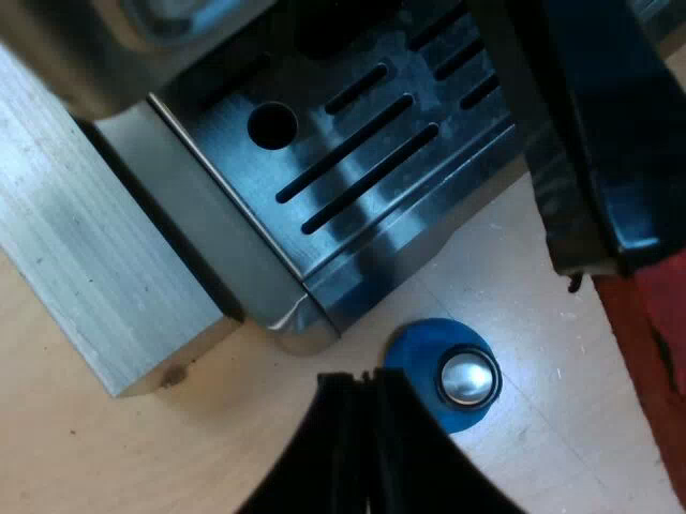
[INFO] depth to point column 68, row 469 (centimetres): 28.5
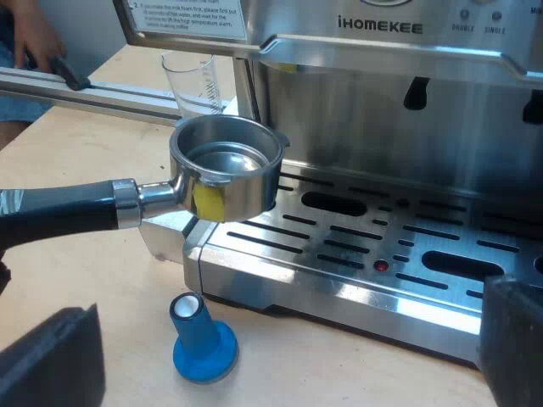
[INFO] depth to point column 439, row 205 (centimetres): 41.8
